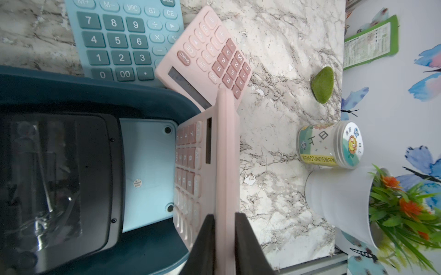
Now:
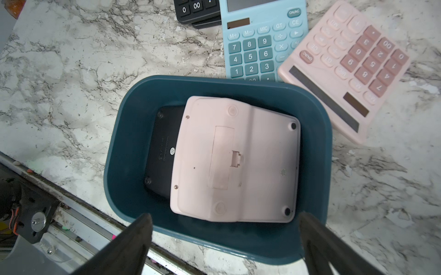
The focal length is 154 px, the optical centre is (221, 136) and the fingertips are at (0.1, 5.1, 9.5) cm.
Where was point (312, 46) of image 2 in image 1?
[189, 48]
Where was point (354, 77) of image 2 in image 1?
[222, 82]
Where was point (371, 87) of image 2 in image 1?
[232, 91]
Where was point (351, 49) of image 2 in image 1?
[219, 57]
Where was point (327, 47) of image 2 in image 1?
[201, 51]
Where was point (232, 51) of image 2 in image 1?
[86, 25]
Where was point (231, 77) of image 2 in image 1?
[91, 64]
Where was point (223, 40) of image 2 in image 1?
[65, 2]
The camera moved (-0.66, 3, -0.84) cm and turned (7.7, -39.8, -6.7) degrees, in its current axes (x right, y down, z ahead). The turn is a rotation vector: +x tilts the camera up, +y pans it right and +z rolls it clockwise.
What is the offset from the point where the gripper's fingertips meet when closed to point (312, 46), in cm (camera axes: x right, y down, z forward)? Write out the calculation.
Match in image 1: (189, 48)
Lens distortion: small
With the camera's turn undone = (189, 48) rotated by (-7.7, 39.8, 6.7) degrees = (312, 68)
Parallax in y = 68 - 46 = 22 px
Pixels from centre = 68 - 136 = -68 px
Depth = (focal length · move down - pixels from centre · move ahead) / parallax = (154 · 3 - (-68) · (-0.84)) / 22 = (462 - 57.12) / 22 = 404.88 / 22 = 18.4 cm
Right of the camera ≈ 10.9 cm
Down from the camera ≈ -10.0 cm
Offset = (right, down, depth) - fingertips = (10.9, -10.0, 18.4) - (0.1, 5.1, 9.5) = (10.8, -15.1, 8.9) cm
Is that point where the fingertips would close? no
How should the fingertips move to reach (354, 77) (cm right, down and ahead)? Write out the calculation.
Match in image 1: (222, 82)
Lens distortion: small
With the camera's turn undone = (222, 82) rotated by (-7.7, 39.8, 6.7) degrees = (356, 100)
Parallax in y = 100 - 77 = 23 px
Pixels from centre = 100 - 136 = -36 px
Depth = (focal length · move down - pixels from centre · move ahead) / parallax = (154 · 3 - (-36) · (-0.84)) / 23 = (462 - 30.24) / 23 = 431.76 / 23 = 18.8 cm
Right of the camera ≈ 16.2 cm
Down from the camera ≈ -6.7 cm
Offset = (right, down, depth) - fingertips = (16.2, -6.7, 18.8) - (0.1, 5.1, 9.5) = (16.1, -11.8, 9.3) cm
Is that point where the fingertips would close? no
